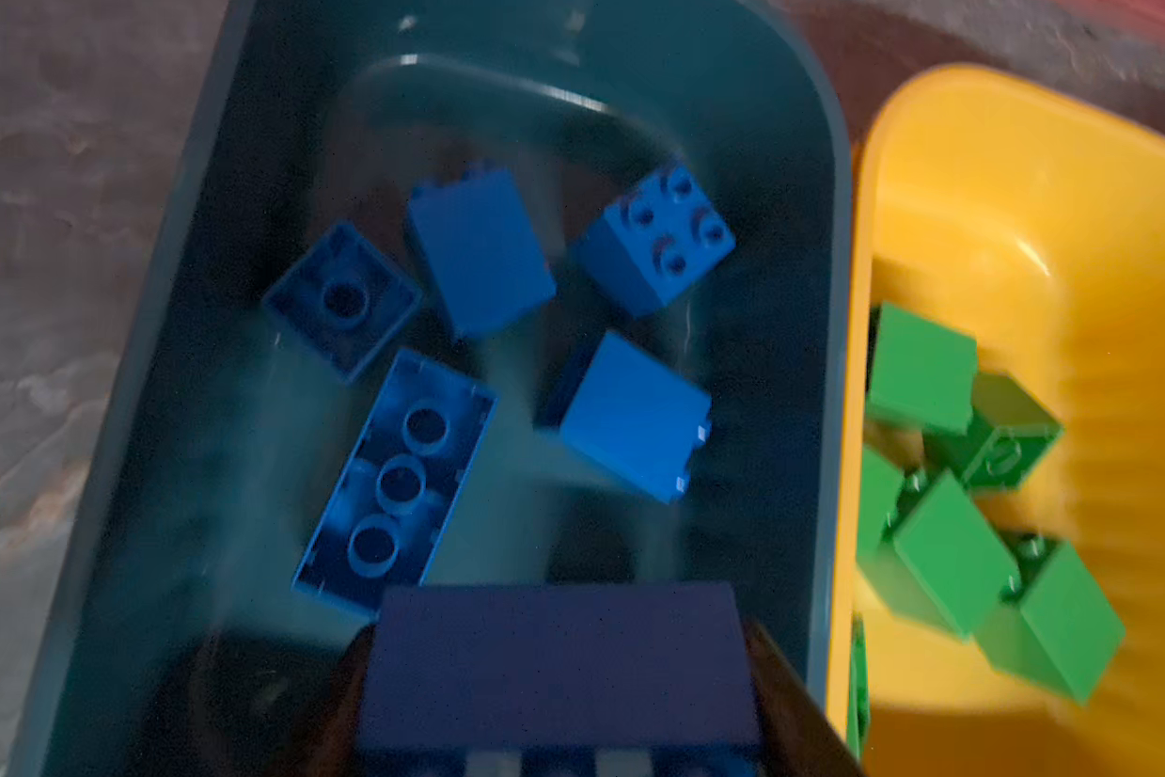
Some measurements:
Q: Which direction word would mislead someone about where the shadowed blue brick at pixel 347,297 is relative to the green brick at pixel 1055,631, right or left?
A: Right
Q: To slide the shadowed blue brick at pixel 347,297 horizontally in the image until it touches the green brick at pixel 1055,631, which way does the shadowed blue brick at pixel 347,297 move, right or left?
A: Right
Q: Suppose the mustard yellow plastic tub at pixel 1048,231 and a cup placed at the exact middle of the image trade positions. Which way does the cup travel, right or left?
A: Right
